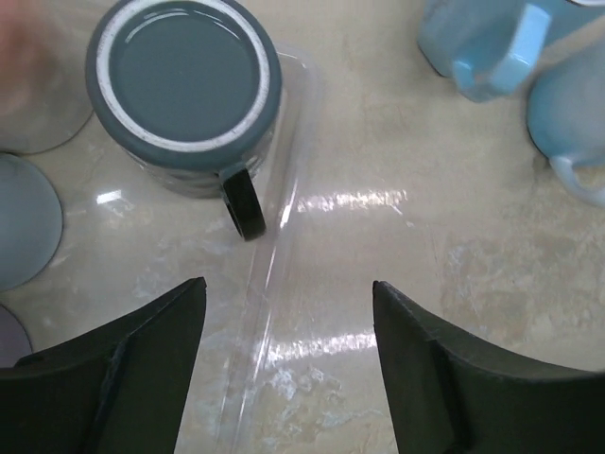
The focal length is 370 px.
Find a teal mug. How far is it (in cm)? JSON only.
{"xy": [183, 73], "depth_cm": 15.7}
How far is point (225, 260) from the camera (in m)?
0.245
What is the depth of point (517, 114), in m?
0.284
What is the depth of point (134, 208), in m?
0.236
